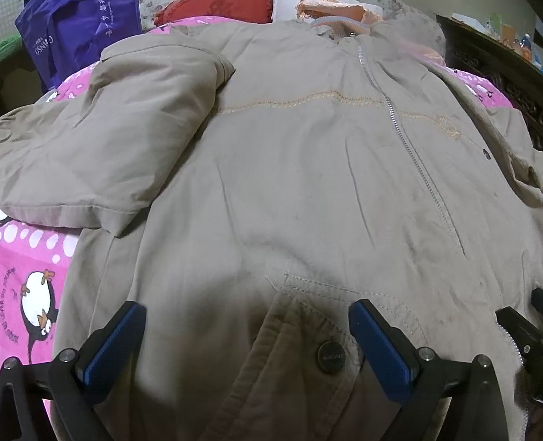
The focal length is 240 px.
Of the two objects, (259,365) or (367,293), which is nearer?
(259,365)

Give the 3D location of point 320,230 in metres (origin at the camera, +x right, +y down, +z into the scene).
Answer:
(0.024, 0.005, 0.118)

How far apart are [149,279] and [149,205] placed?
42mm

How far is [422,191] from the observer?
0.464 feet

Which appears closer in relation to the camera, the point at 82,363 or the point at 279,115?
the point at 82,363

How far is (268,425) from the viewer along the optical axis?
69 millimetres

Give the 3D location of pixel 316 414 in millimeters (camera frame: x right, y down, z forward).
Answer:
(21, 78, 74)

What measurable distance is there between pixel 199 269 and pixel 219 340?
3.2cm

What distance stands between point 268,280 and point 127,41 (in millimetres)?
217

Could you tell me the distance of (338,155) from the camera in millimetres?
149

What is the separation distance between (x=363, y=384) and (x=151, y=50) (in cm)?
24.5

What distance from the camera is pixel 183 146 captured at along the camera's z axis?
0.138m

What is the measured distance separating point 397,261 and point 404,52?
0.328 m

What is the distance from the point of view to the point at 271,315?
9.3 cm

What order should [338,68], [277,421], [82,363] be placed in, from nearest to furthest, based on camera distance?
[82,363], [277,421], [338,68]

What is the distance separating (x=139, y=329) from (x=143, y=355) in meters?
0.011

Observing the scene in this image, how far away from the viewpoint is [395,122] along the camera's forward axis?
180 mm

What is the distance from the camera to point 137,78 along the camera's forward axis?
0.130m

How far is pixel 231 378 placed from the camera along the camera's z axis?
79 mm

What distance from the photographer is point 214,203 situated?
12.2cm

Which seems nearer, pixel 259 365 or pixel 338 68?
pixel 259 365

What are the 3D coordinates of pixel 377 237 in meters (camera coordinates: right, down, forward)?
(0.055, 0.008, 0.118)

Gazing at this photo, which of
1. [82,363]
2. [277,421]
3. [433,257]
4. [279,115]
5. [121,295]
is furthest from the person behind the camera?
[279,115]
